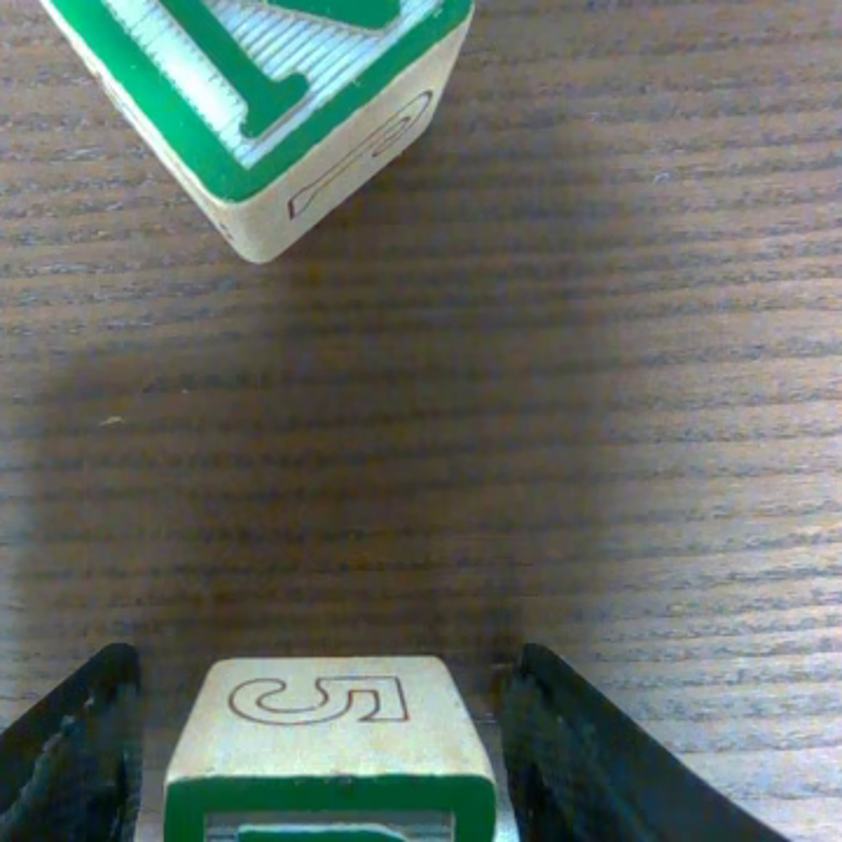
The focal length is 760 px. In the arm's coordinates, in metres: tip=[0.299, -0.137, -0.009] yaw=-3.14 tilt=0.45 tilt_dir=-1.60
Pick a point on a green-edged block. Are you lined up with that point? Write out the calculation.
Green-edged block: at (316, 747)
Spot straight below the gripper: (309, 689)
Error right in the image ≈ 0.000 m
Error up in the image ≈ 0.003 m
Image right, in the arm's axes = (cos(yaw), sin(yaw)) = (cos(-3.14), sin(-3.14)) = (-1.000, -0.002)
Image up, in the arm's axes = (-sin(yaw), cos(yaw)) = (0.002, -1.000)
Move = error right · image right + error up · image up = 0.000 · (-1.000, -0.002) + 0.003 · (0.002, -1.000) = (0.000, -0.003) m
Goal = tip + move = (0.299, -0.137) + (0.000, -0.003) = (0.299, -0.140) m
Distance to move = √(0.000² + (-0.003)²) = 0.003 m
Lined up (within 0.02 m)? 0.003 < 0.02, so yes
